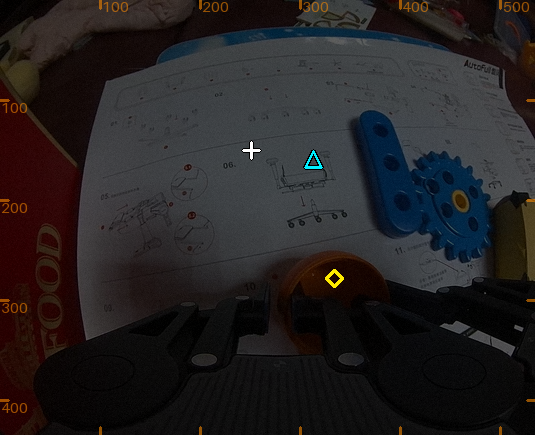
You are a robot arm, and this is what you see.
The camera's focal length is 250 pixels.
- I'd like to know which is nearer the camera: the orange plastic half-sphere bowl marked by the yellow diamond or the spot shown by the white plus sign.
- The orange plastic half-sphere bowl marked by the yellow diamond
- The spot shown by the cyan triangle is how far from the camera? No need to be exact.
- 23 cm
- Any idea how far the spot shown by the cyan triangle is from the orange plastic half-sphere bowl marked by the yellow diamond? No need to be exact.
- 12 cm
